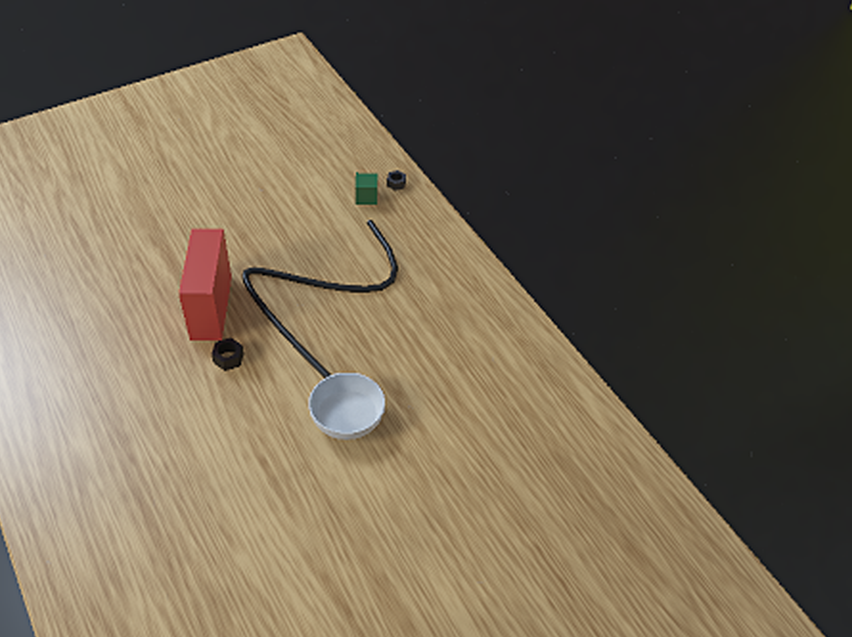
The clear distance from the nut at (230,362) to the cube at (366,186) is 22.6 centimeters.
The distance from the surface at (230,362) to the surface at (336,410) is 10.9 centimeters.
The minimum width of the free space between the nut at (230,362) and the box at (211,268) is 1.1 centimeters.
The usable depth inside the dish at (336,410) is 1.7 centimeters.
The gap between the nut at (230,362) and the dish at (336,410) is 8.2 centimeters.
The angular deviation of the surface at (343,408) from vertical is 90°.
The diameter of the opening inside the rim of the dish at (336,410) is 6.3 centimeters.
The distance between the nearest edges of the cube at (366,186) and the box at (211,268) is 16.1 centimeters.
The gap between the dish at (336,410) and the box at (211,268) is 11.5 centimeters.
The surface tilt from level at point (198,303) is 88°.
